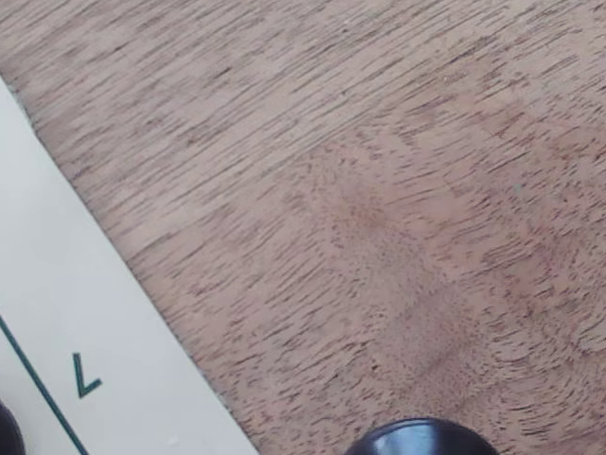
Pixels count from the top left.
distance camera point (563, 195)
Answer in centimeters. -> 18.0 centimeters from the camera.
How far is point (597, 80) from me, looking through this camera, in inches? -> About 7.3 inches.
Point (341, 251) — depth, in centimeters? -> It's about 17.9 centimeters away.
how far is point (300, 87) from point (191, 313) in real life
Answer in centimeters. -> Close to 4.0 centimeters.
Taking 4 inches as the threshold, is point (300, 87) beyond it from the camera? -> yes
